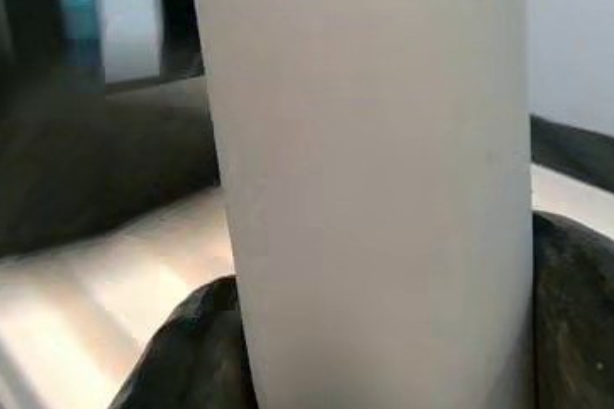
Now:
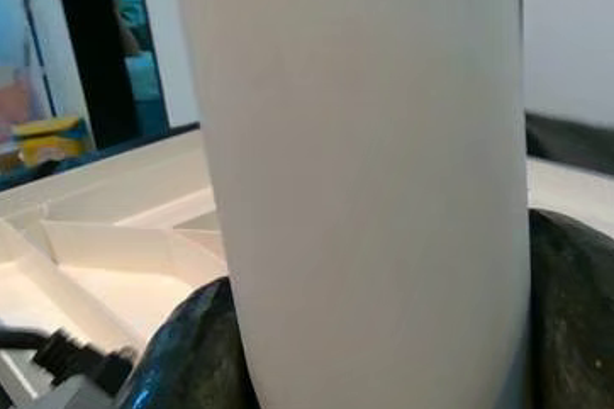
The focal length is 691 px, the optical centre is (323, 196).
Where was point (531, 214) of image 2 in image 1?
on the gripper
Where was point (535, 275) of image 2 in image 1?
on the gripper
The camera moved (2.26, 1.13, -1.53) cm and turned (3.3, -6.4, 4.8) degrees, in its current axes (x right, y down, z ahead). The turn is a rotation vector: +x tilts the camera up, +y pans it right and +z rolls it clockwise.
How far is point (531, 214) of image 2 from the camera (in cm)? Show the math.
Same point in image 1: it moves with the camera, so can't triangulate
Depth by eye ≈ 8.3 cm
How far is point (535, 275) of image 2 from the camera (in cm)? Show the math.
Same point in image 1: it moves with the camera, so can't triangulate
Depth by eye ≈ 7.7 cm
